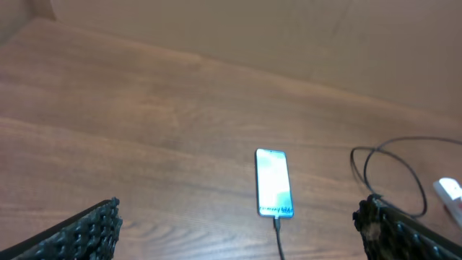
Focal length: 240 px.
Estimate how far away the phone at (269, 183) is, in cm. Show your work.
True span ≈ 7.5 cm
Edges: (257, 184), (289, 182)
Span in the image = √((289 − 257)² + (184 − 182)²) = 32 px
Distance = focal length × true span ÷ span in the image = 240 × 7.5 ÷ 32 = 56.2 cm
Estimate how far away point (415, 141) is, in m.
0.73
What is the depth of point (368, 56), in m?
0.73
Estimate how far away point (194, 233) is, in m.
0.42
